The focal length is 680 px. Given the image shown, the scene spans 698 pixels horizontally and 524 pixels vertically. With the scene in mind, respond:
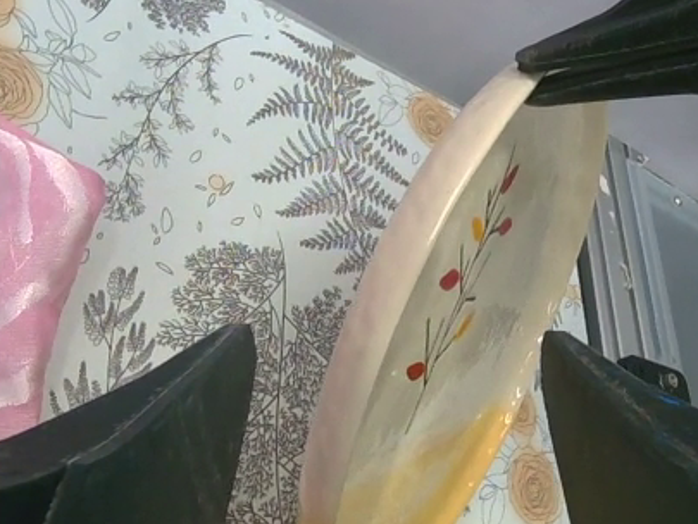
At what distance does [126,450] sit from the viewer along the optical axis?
8.4cm

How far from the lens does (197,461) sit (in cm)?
11.1

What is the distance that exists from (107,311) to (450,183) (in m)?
0.153

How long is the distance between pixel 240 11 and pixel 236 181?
101 mm

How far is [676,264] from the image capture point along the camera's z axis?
1.718ft

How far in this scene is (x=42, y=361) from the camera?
21.6 centimetres

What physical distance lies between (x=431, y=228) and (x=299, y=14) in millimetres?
287

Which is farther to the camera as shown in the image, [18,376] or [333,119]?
[333,119]

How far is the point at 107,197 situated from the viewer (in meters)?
0.268

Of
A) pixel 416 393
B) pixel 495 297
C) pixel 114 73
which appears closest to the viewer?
pixel 416 393

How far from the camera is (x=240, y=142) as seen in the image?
31.5 centimetres

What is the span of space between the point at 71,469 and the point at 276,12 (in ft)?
1.074

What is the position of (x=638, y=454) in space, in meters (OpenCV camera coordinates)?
(0.038, 0.025, 0.085)

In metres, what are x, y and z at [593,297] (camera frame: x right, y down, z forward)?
(0.163, 0.023, 0.439)

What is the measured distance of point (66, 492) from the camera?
0.070 m

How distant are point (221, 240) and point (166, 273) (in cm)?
3.0

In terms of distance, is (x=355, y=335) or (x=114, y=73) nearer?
(x=355, y=335)

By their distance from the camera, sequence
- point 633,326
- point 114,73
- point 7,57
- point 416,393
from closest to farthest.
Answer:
1. point 416,393
2. point 7,57
3. point 114,73
4. point 633,326

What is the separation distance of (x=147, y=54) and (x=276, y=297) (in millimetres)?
121

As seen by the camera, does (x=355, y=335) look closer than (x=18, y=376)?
Yes

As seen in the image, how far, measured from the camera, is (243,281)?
288mm

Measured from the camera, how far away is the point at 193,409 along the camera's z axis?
4.29 inches

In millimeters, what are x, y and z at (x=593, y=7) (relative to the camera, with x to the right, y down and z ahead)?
(150, -156, 401)
